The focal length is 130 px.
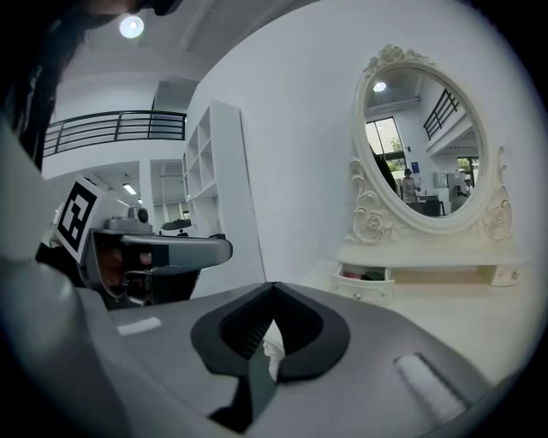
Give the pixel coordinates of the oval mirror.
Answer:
(425, 137)

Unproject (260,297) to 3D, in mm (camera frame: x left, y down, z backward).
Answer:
(10, 58, -87)

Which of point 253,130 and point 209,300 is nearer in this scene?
point 209,300

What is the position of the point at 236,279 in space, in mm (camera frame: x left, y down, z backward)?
(259, 419, -839)

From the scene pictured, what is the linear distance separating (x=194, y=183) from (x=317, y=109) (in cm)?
129.0

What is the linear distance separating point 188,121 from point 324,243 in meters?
3.40

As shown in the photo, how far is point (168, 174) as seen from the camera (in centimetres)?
290.9

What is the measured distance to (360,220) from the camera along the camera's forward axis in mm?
428

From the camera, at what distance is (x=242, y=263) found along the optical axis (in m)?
0.87

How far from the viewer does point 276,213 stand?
31.54 inches

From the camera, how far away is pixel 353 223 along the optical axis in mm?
448

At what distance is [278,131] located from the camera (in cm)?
66.9

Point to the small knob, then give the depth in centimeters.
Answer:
(358, 294), 27.6 centimeters

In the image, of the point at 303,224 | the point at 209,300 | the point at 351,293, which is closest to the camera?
the point at 209,300

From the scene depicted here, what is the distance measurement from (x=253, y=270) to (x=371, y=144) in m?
1.01

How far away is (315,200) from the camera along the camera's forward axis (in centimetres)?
60.6

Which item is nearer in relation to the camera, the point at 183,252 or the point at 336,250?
the point at 183,252

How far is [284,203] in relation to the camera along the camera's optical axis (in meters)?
0.74

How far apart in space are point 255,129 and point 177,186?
380.7 cm
